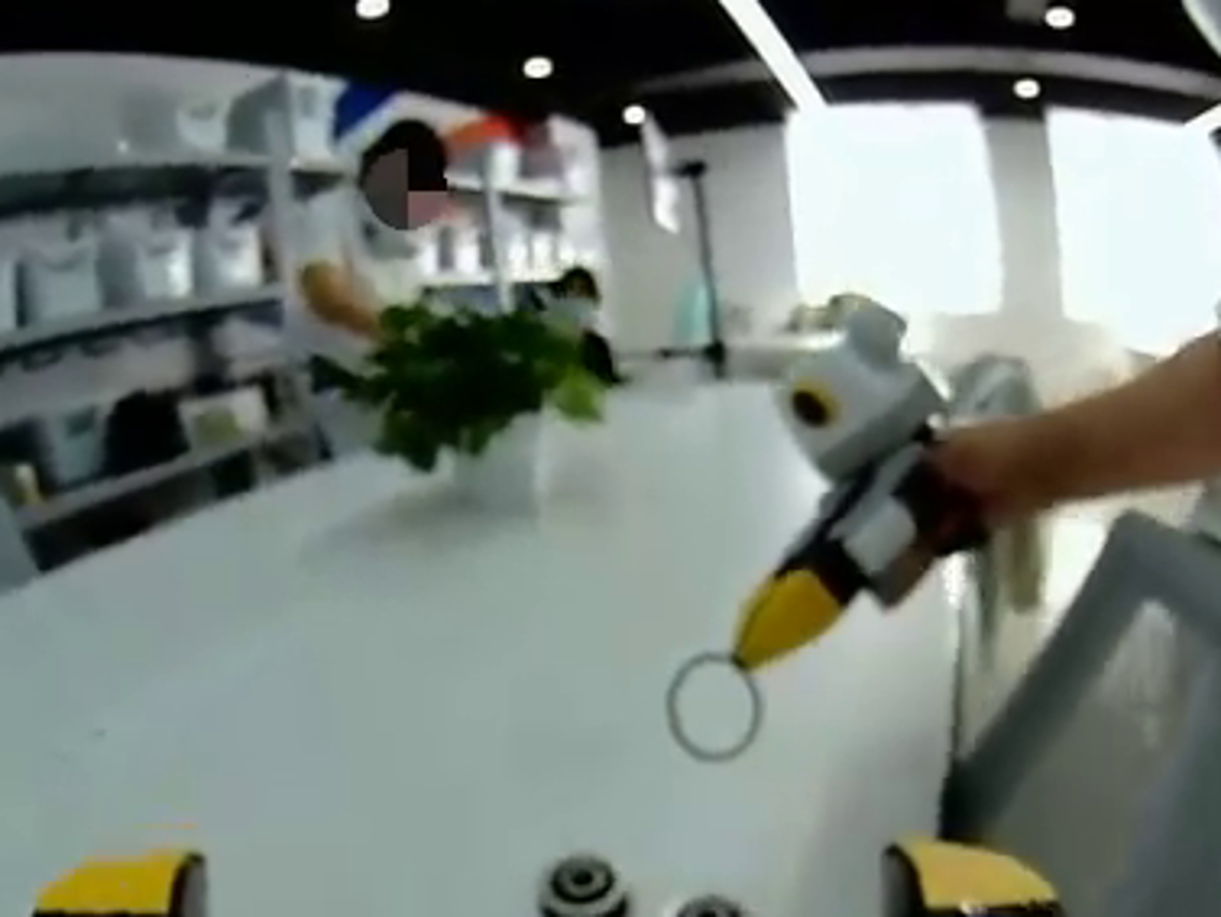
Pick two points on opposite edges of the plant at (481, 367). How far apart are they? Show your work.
Actual size: about 30.1 cm
Edge pixels: (362, 403), (573, 340)
Size in the image = sqrt((573 - 362)^2 + (403 - 340)^2) = 220 px
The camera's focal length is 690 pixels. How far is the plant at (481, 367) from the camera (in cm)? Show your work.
Depth = focal length * actual size / size in the image = 690 * 30.1 / 220 = 94.4 cm
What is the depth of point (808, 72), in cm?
391.2
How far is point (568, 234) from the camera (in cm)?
447.2
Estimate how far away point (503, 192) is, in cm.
361.0
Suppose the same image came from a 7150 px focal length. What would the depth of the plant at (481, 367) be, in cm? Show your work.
Depth = focal length * actual size / size in the image = 7150 * 30.1 / 220 = 978.2 cm
